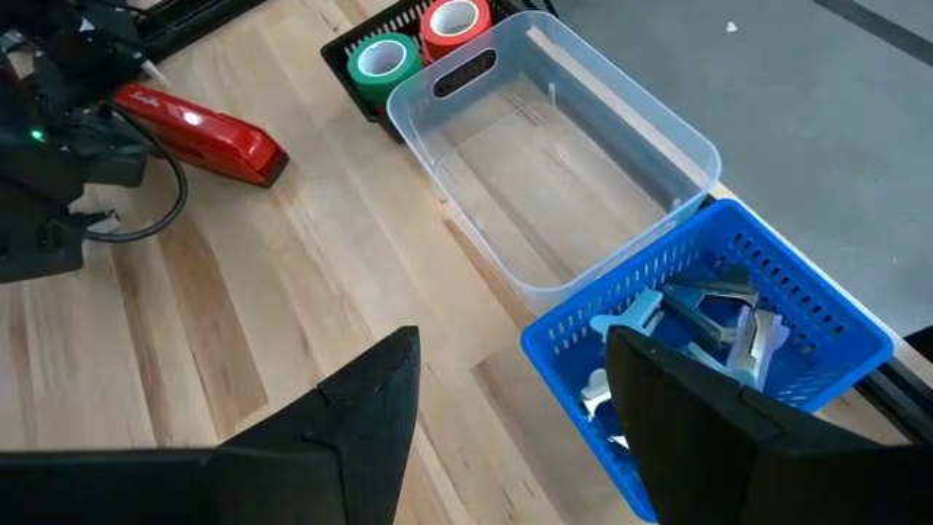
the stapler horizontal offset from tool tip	255 millimeters to the left
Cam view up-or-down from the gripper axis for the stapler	up
